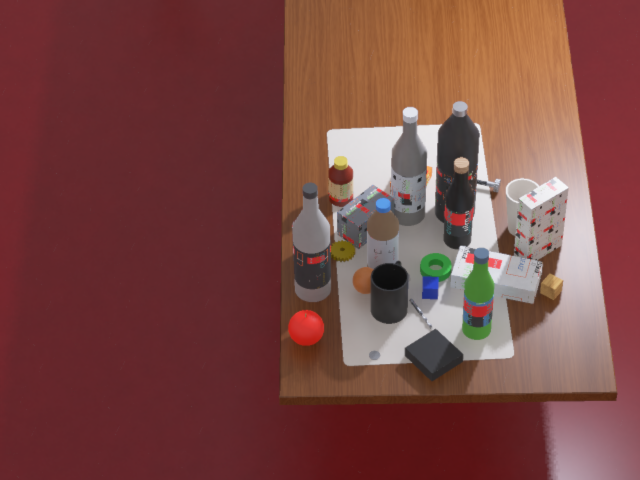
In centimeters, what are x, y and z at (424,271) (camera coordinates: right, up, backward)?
(21.9, -6.6, -401.8)

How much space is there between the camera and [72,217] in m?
5.016

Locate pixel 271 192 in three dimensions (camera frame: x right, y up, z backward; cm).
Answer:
(-12.8, 12.6, -506.7)

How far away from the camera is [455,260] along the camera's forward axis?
4063 millimetres

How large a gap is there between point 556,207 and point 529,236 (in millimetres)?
82

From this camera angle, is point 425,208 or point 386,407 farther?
point 386,407

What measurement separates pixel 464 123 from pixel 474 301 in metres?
0.382

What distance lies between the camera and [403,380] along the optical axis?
12.616 feet

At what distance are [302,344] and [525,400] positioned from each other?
18.23 inches

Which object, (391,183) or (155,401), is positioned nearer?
(391,183)

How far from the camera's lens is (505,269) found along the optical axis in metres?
3.989

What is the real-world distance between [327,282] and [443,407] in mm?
731

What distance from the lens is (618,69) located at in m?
5.373

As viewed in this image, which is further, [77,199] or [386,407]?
[77,199]

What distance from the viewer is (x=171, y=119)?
5263 mm

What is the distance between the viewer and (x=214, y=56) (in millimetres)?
5437

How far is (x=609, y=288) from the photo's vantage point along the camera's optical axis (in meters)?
4.818

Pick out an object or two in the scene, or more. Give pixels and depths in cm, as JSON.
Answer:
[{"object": "bottle", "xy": [311, 249], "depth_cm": 387.2}]
